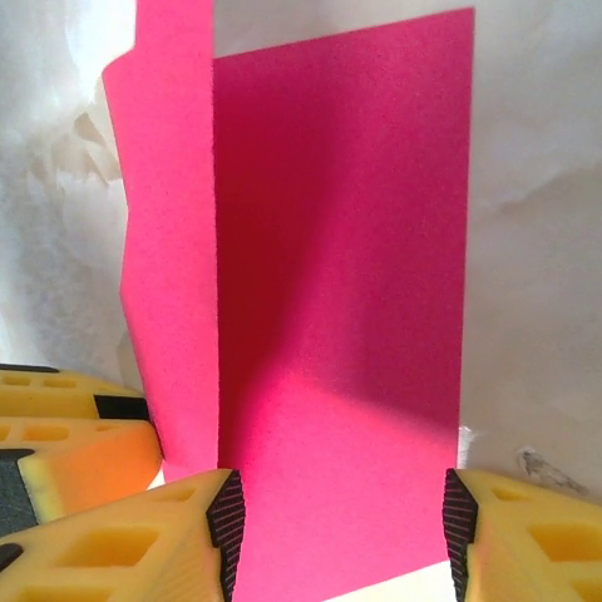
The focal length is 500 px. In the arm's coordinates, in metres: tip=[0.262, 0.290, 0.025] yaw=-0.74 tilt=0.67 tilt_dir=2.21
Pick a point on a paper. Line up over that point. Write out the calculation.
Paper: pixel (343, 131)
Where the gripper would land: (386, 455)
Error right in the image ≈ -0.011 m
Error up in the image ≈ 0.065 m
Image right, in the arm's axes = (cos(yaw), sin(yaw)) = (cos(-0.74), sin(-0.74)) = (0.738, -0.674)
Image up, in the arm's axes = (-sin(yaw), cos(yaw)) = (0.674, 0.738)
Move = error right * image right + error up * image up = -0.011 * (0.738, -0.674) + 0.065 * (0.674, 0.738) = (0.036, 0.055) m
New position = tip + move = (0.262, 0.290) + (0.036, 0.055) = (0.298, 0.345) m
Length of the move = sqrt(0.036^2 + 0.055^2) = 0.066 m
Lined up before moving (within 0.02 m)? 0.066 >= 0.02, so no
